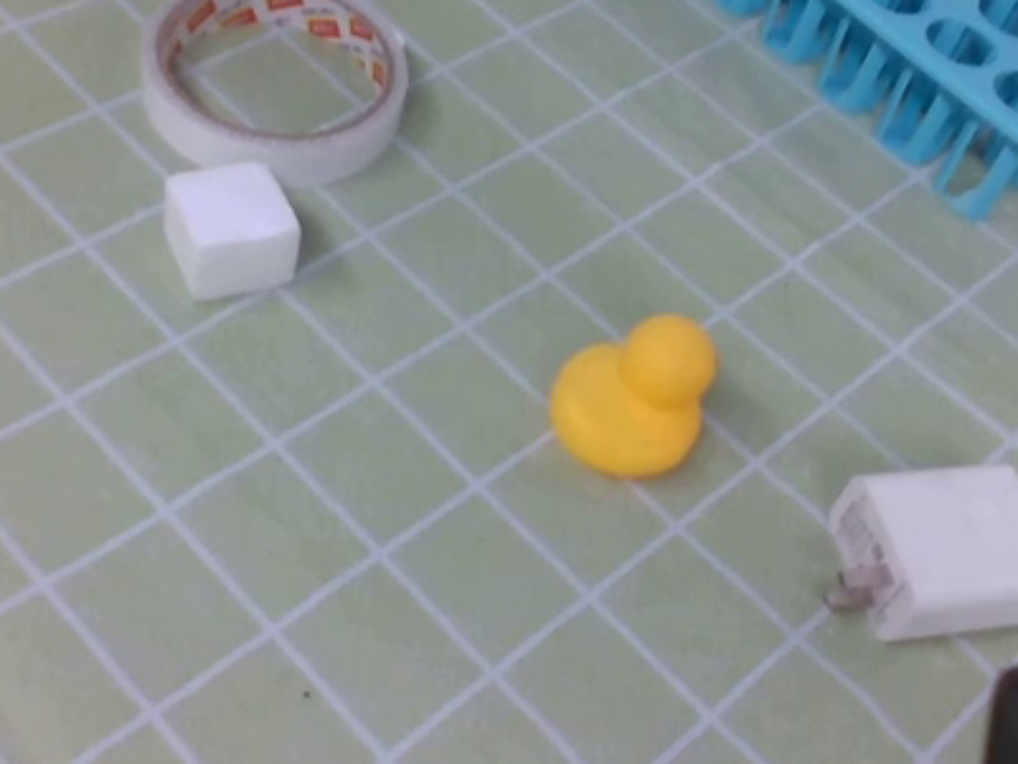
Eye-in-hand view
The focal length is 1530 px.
Prompt: For someone standing across from the camera and looking straight back at it, is the white charger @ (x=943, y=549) to the right or left of the yellow duck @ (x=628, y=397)?
Response: left

Prompt: In Hebrew reading order, which of the white charger or the yellow duck would be read last?
Response: the yellow duck

